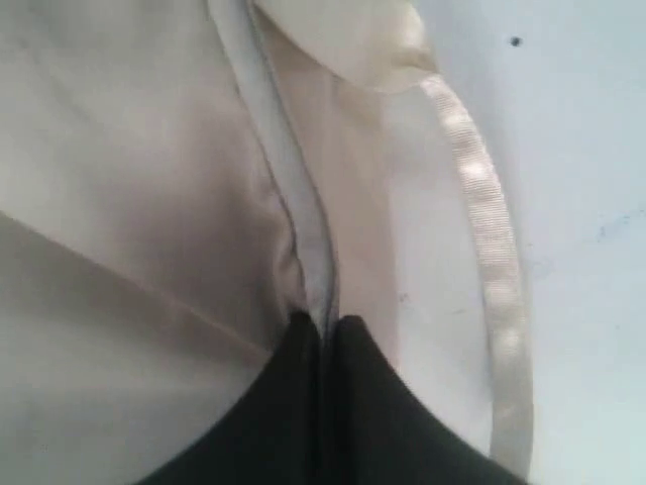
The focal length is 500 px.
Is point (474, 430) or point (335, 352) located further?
point (474, 430)

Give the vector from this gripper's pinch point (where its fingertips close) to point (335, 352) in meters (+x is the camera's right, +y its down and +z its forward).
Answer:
(0.001, -0.004, -0.016)

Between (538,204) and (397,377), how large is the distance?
13.5 centimetres

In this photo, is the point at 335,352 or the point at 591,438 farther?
the point at 591,438

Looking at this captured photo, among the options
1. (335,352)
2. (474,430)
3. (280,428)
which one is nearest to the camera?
(280,428)

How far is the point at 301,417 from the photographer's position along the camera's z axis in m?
0.076

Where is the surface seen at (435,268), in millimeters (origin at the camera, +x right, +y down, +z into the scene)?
(44, 19, 193)

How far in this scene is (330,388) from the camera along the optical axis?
0.359 feet

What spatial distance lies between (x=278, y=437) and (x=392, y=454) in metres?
0.016

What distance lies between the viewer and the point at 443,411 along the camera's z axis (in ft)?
0.636

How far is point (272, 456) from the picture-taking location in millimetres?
64

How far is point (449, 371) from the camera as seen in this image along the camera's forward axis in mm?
194

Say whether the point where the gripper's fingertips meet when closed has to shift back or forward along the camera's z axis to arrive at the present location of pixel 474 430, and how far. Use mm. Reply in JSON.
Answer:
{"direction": "forward", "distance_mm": 74}

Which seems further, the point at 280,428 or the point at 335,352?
the point at 335,352

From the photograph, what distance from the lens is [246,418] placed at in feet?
0.245

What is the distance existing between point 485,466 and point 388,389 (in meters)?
0.023

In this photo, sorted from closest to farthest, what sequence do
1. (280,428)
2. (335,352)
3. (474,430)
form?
(280,428) < (335,352) < (474,430)

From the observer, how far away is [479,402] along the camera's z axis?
194 millimetres

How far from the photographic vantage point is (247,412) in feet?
0.250

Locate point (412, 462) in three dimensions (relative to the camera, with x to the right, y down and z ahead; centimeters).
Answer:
(1.1, 3.0, 6.3)

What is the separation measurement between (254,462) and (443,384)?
5.76 inches

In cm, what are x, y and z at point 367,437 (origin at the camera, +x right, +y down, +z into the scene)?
(0.6, 3.0, 6.9)

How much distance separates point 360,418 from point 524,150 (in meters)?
0.152

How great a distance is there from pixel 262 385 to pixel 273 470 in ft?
0.081

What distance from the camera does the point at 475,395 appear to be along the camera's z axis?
194 mm

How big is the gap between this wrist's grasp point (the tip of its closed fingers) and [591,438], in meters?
0.138
